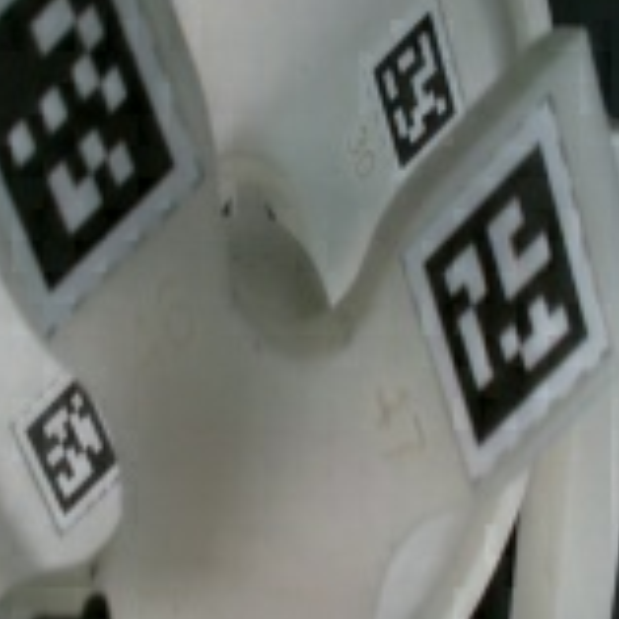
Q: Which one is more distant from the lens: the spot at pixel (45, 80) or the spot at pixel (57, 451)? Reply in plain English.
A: It would be the spot at pixel (57, 451).
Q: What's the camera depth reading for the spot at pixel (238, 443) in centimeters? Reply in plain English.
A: Looks like 9.2 centimeters.
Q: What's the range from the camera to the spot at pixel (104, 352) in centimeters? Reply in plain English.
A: About 8.9 centimeters.
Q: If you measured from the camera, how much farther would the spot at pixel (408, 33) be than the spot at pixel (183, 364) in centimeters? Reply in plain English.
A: The gap is 10.5 centimeters.
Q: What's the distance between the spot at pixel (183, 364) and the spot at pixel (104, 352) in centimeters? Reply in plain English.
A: My estimate is 1.1 centimeters.
